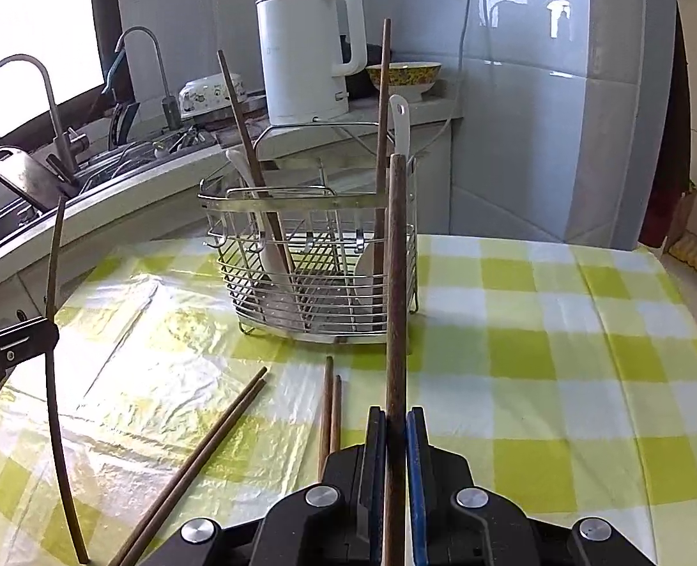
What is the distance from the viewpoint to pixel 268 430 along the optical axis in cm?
27.8

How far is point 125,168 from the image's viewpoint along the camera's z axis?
61.0cm

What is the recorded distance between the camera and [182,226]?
2.103 feet

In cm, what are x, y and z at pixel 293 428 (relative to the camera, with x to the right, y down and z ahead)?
(-4.2, 10.7, 27.6)

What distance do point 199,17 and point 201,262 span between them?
2.632ft

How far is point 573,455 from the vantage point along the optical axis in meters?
0.223

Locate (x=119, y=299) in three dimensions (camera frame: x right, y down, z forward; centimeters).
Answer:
(-29.9, 1.4, 45.2)

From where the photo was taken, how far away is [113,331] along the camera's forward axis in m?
0.403

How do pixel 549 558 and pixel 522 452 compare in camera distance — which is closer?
pixel 549 558

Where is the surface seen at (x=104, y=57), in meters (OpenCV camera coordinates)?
(-0.761, -0.706, 0.888)

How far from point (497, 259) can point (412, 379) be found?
19.8 centimetres

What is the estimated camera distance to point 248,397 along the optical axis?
0.986ft

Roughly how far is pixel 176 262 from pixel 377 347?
1.056 ft

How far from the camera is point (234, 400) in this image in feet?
0.977

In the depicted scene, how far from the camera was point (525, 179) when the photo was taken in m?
0.671

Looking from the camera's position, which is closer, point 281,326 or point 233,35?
point 281,326

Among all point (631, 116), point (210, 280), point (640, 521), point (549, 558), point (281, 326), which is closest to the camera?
point (549, 558)

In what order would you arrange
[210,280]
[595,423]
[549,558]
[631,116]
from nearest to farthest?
[549,558] < [595,423] < [210,280] < [631,116]

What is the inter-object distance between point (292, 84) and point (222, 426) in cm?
57.1

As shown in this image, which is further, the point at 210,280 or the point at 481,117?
the point at 481,117

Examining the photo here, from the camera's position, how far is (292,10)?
1.781 ft

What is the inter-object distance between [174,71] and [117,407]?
37.96 inches

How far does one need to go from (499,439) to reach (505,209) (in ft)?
1.993
